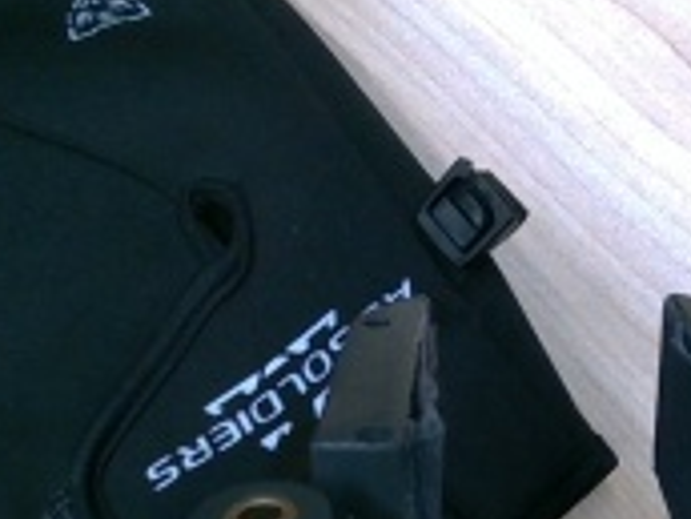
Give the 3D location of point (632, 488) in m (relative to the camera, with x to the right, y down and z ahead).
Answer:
(0.053, 0.042, 0.154)

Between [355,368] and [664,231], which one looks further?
[664,231]

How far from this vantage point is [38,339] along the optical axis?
0.521ft

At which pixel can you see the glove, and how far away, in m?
(26,227), 0.166 m

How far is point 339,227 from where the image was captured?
6.01 inches

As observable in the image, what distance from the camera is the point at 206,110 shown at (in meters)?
0.166

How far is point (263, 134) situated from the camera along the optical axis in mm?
163

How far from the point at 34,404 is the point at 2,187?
0.041 meters

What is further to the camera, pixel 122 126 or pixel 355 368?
pixel 122 126

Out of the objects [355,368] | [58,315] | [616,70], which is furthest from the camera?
[616,70]

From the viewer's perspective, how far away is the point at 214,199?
0.158 meters

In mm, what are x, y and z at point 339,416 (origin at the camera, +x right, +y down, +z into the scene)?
(0, 14, 75)

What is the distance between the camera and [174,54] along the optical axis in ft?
0.564

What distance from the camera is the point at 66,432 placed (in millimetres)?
152

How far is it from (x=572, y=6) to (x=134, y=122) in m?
0.096

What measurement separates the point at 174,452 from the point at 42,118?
0.071m

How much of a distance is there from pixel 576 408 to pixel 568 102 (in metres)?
0.068

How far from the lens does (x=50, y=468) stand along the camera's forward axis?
15.2 centimetres
